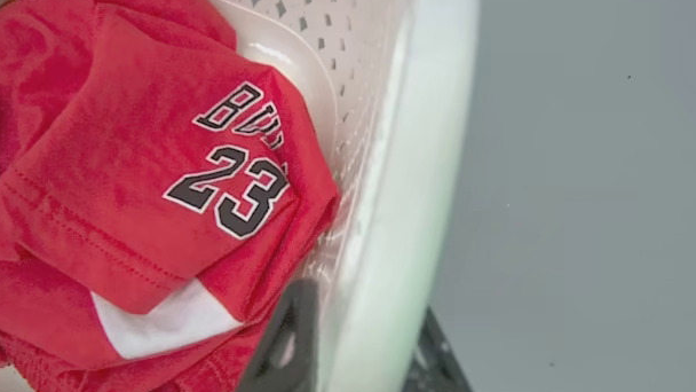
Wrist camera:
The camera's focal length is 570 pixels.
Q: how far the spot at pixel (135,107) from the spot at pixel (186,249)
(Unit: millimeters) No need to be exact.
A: 56 mm
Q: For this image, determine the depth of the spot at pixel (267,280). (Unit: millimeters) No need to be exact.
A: 208 mm
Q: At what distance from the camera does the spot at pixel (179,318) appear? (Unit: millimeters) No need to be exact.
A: 197 mm
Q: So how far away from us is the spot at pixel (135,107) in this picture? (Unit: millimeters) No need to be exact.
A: 209 mm
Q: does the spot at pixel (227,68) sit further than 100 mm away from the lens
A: yes
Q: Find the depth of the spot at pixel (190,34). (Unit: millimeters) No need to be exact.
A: 234 mm
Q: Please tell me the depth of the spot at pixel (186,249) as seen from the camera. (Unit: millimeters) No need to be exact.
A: 196 mm
